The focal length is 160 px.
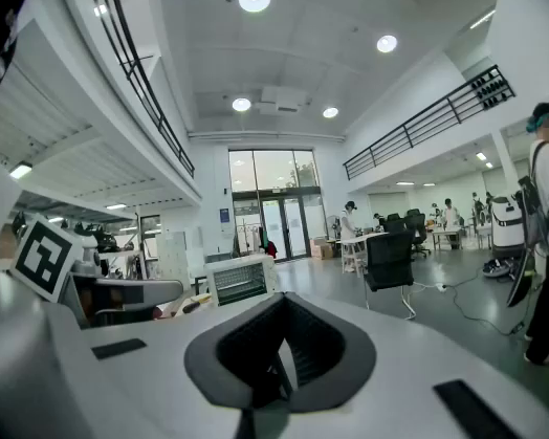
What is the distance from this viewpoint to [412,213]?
9.902ft

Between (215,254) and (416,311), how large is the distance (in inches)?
188.54

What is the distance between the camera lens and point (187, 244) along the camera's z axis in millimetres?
4401

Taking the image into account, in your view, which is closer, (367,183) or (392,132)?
(392,132)

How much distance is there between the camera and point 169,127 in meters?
2.783

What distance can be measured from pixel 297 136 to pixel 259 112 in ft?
5.325

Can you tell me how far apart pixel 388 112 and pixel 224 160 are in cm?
531.9

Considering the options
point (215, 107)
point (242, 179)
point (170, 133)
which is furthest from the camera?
point (242, 179)

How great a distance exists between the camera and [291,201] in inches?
217.63

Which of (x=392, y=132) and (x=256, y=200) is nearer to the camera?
(x=392, y=132)

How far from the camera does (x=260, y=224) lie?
520.3 centimetres

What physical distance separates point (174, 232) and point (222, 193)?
6.168ft

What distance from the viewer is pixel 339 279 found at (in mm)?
2892

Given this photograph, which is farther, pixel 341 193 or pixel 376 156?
pixel 341 193

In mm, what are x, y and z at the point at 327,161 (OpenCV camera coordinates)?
(1937, -2142, 5488)

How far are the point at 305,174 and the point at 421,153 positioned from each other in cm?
380.3

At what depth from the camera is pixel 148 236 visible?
173.28 inches

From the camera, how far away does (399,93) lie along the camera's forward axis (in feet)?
9.435

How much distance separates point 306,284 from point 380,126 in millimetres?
4877

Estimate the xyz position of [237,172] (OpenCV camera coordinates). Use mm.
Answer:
(-1280, -1605, 5275)

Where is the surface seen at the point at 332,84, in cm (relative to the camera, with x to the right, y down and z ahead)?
(150.9, -367.8, 335.7)

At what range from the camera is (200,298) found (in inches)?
41.36

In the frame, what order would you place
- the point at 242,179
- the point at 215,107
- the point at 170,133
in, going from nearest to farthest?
the point at 170,133 → the point at 215,107 → the point at 242,179
